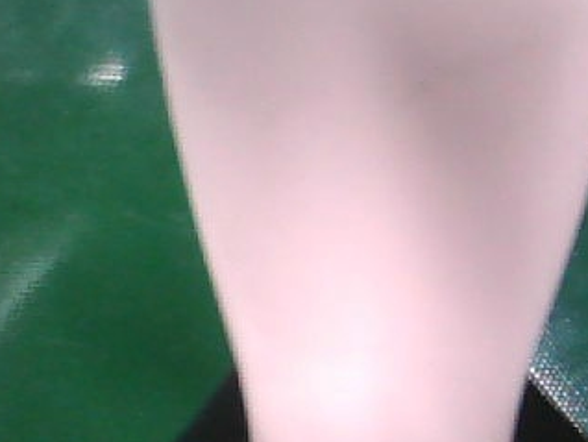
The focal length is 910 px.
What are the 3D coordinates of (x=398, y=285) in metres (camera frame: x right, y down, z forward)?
(0.009, 0.006, 0.081)

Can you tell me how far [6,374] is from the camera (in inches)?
6.94

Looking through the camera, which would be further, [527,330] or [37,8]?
[37,8]

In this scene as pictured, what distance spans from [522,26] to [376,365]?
33mm

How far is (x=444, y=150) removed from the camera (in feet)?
0.256

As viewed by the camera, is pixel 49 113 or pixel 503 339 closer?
pixel 503 339

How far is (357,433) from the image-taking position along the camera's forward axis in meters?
0.084

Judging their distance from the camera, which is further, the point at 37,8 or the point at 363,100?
the point at 37,8

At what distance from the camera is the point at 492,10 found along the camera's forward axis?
0.074m

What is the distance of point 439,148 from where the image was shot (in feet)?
0.256

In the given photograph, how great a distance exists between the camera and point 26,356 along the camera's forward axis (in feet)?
0.572

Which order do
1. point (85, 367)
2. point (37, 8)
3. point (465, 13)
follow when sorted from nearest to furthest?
point (465, 13), point (37, 8), point (85, 367)

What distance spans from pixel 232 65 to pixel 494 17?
0.023 meters

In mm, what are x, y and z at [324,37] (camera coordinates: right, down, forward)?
(3, -15, 75)

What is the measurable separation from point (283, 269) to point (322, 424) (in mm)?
15

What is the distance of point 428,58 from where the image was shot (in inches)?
2.92

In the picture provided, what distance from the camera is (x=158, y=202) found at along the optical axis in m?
0.159

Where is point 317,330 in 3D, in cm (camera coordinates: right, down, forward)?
(0.2, 1.0, 8.3)

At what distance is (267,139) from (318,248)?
11mm

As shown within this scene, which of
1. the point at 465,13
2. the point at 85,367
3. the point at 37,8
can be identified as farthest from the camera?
the point at 85,367

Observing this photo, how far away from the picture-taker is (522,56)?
0.254 ft

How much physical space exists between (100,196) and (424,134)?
0.094m
